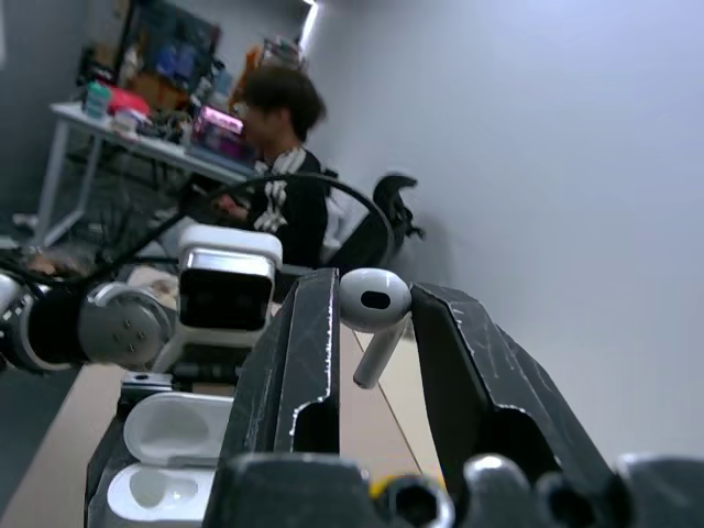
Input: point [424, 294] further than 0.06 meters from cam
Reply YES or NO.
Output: YES
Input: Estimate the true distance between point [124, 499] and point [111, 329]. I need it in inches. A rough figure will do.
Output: Approximately 7 inches.
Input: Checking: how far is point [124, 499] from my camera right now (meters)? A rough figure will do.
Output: Maybe 0.12 meters.
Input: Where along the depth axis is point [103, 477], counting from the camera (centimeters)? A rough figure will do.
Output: Somewhere near 14 centimeters.
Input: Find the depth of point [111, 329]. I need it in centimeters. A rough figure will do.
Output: Looks like 29 centimeters.
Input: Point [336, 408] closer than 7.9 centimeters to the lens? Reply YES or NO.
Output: YES
